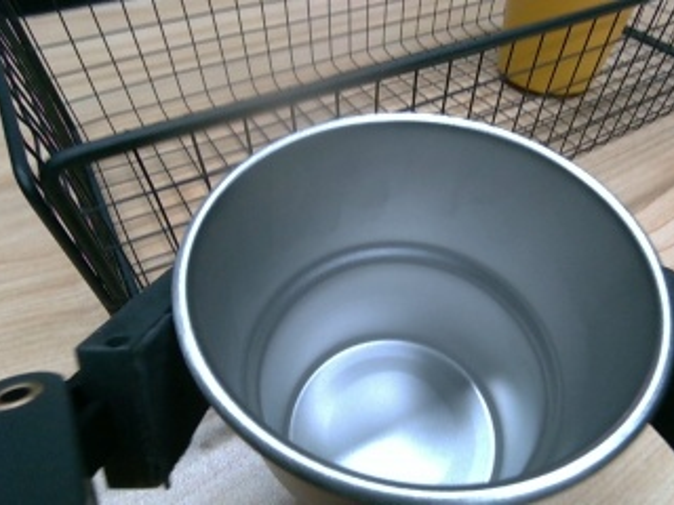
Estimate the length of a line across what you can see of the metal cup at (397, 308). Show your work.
Actual size ≈ 6.8 cm
Edge pixels: (175, 308), (668, 308)
Size in pixels = 668 − 175 = 493 px
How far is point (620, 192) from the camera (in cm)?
21.4
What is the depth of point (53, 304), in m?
0.164
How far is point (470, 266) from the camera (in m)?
0.114
